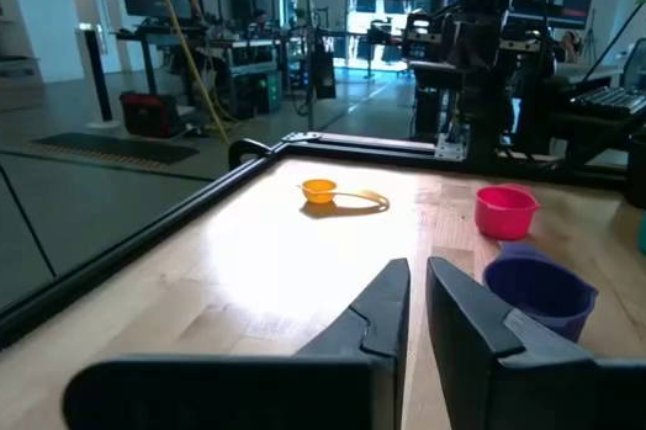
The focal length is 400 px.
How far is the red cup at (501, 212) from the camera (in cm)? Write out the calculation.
True size ≈ 7.2 cm
Edges: (475, 212), (535, 212)
Size in the image = 535 − 475 = 60 px
Distance from the camera = focal length × true size ÷ size in the image = 400 × 7.2 ÷ 60 = 48.0 cm
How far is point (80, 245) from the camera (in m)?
2.091
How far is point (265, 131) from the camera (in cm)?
427.5
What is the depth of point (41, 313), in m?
0.322
